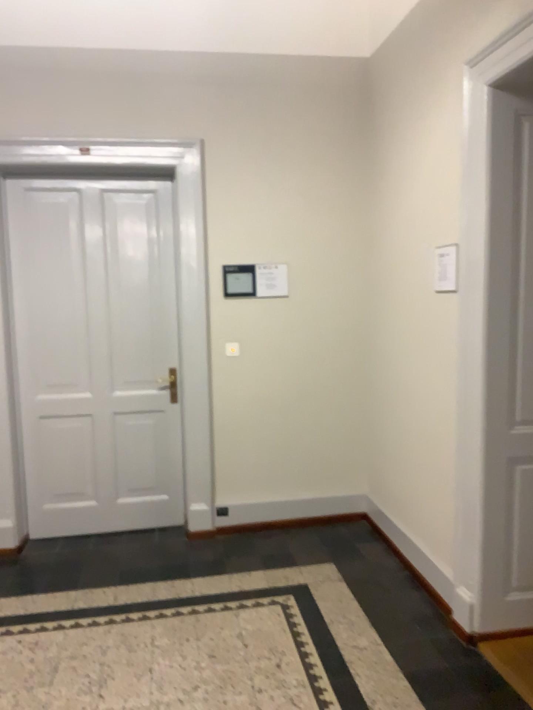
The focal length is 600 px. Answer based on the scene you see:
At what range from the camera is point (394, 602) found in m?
2.95

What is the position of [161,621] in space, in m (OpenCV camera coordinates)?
(-0.49, 1.30, 2.82)

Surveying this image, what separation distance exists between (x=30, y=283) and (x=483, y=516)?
2.90 metres

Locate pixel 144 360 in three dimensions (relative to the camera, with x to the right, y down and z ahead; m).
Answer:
(-0.79, 0.09, 3.90)

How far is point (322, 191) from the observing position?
381 cm

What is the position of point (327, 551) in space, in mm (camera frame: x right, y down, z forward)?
(373, 1228, 3574)

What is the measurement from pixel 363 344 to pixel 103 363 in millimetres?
1711

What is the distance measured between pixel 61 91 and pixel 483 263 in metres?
2.62

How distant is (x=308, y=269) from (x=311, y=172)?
0.61 m

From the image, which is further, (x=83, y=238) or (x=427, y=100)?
(x=83, y=238)

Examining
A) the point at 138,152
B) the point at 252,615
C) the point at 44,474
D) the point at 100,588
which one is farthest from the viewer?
the point at 44,474

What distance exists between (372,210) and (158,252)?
1407 mm

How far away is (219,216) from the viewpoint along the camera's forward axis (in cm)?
372

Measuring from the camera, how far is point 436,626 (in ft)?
8.94

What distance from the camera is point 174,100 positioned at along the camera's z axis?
3.62 m

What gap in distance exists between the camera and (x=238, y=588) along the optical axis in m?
3.12

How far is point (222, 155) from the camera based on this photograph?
3.69 m

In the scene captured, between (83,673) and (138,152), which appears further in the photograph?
(138,152)

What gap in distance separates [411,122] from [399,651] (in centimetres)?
261

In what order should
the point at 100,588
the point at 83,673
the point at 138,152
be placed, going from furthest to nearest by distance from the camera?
1. the point at 138,152
2. the point at 100,588
3. the point at 83,673

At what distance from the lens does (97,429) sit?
389 centimetres

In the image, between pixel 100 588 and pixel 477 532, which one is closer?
pixel 477 532

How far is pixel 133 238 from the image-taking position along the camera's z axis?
3824 millimetres
